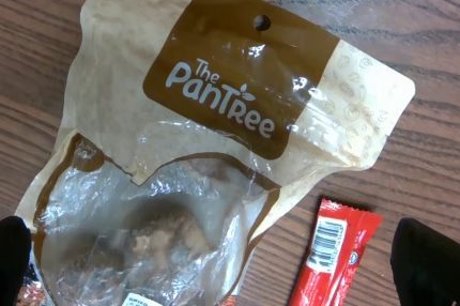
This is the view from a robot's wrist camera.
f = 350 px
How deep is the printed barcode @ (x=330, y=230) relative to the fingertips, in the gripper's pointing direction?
Approximately 7.1 centimeters.
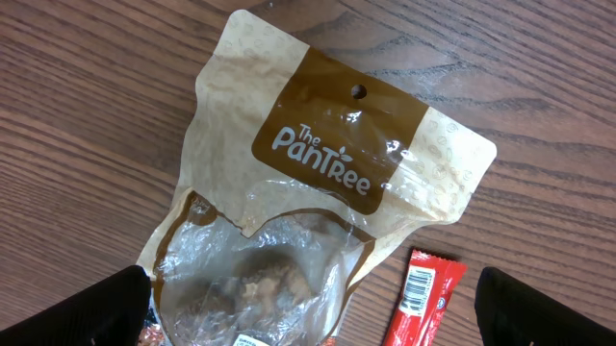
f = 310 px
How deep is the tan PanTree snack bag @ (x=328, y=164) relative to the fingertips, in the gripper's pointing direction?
Approximately 7.0 centimeters.
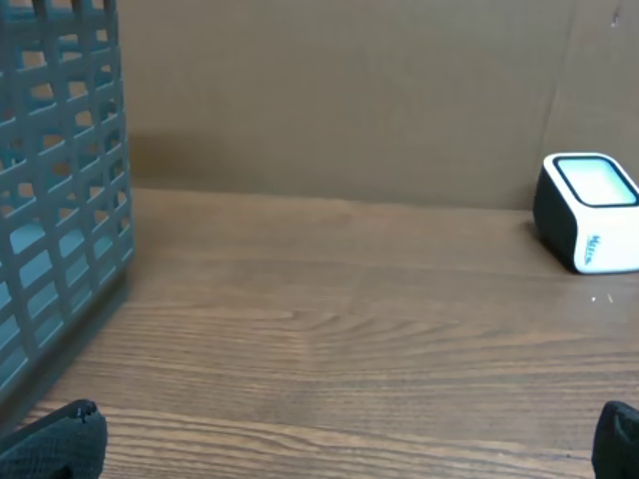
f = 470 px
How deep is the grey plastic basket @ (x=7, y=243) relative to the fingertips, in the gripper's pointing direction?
Approximately 15.7 centimeters.
